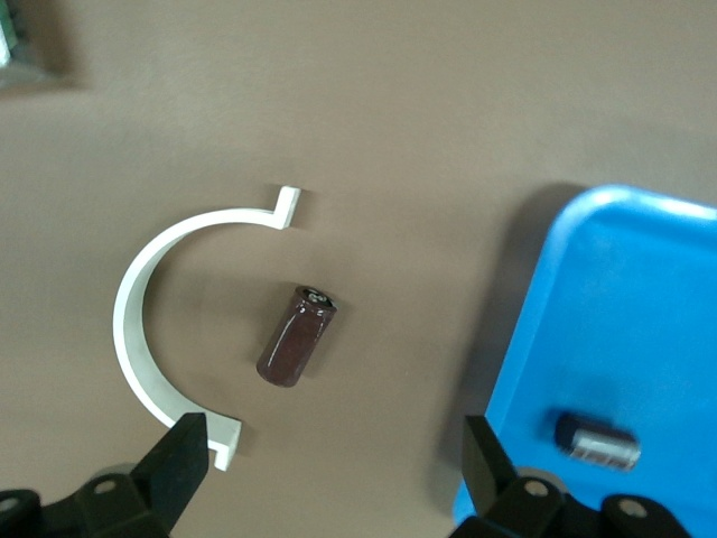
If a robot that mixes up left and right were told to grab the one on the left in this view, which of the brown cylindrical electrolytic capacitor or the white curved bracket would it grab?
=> the brown cylindrical electrolytic capacitor
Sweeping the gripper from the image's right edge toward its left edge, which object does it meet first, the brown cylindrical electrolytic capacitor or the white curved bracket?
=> the brown cylindrical electrolytic capacitor
